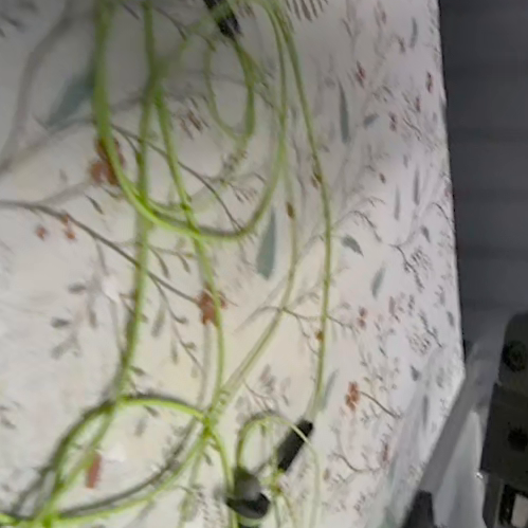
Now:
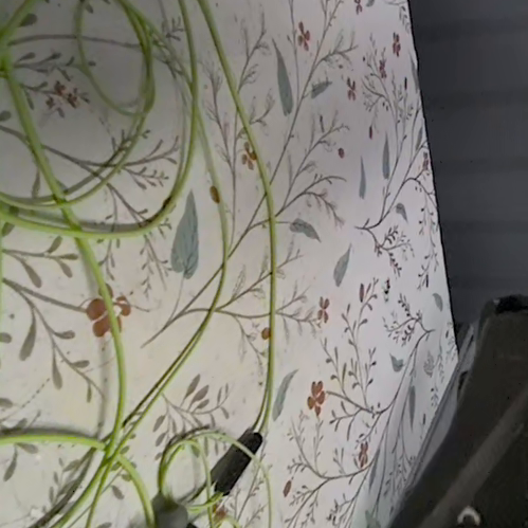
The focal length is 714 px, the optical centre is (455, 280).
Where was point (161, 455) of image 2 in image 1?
[240, 431]
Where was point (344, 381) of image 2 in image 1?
[373, 384]
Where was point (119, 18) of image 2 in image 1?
[233, 58]
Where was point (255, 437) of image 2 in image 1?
[307, 425]
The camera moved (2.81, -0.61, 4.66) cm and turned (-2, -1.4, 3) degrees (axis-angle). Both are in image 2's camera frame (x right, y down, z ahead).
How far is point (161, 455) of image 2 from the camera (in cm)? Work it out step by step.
Match in image 1: (240, 431)
Lens distortion: small, but non-square pixels can throw off triangulation
Depth ≈ 27.3 cm
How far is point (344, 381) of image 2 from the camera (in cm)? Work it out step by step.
Match in image 1: (373, 384)
Lens distortion: small, but non-square pixels can throw off triangulation
Depth ≈ 43.3 cm
